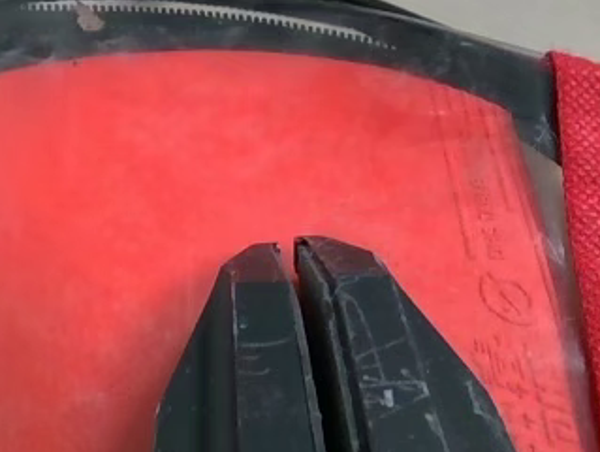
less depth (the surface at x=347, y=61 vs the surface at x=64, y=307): the surface at x=64, y=307
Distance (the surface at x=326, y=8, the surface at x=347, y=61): 0.5 inches
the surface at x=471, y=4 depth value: 7.1 inches
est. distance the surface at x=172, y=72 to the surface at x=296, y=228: 1.5 inches
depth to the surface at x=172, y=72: 5.2 inches
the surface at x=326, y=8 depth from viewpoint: 5.5 inches
